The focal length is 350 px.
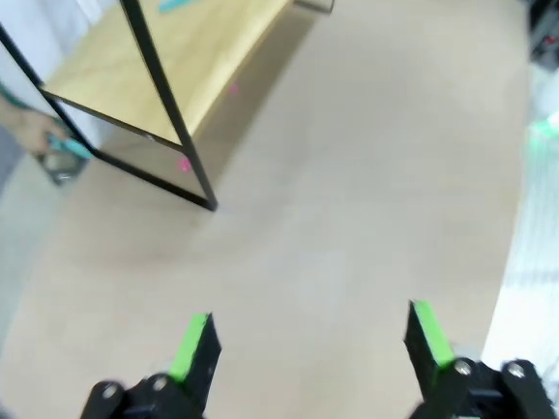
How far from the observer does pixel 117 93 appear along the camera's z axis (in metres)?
0.294

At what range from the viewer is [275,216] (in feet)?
1.402

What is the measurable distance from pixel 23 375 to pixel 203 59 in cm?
46.3

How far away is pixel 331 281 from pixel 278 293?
64mm

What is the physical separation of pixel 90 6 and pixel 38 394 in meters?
0.589

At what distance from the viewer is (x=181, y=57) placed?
307 mm

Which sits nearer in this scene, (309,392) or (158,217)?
(309,392)

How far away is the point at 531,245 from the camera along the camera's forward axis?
0.566 meters

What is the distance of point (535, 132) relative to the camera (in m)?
0.652

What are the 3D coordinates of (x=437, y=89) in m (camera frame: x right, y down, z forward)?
(0.251, -0.191, 0.498)

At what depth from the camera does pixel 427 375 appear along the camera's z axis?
0.101 meters

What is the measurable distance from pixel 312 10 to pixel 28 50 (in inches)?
18.70

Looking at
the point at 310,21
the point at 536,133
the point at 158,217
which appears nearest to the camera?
the point at 158,217

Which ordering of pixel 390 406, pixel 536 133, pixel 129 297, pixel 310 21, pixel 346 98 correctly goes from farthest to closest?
1. pixel 536 133
2. pixel 310 21
3. pixel 346 98
4. pixel 129 297
5. pixel 390 406

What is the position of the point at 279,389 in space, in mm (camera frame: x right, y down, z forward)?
(0, 203, 361)

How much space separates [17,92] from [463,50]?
80.1 cm

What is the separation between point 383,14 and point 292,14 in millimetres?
166

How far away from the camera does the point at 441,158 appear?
1.505 ft

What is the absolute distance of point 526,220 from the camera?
1.915 feet

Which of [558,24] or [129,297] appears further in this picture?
[558,24]

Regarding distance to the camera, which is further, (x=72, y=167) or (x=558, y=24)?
(x=558, y=24)

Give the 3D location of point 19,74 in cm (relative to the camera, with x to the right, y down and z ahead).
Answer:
(-42.1, -21.7, 42.7)

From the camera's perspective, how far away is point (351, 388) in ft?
1.187
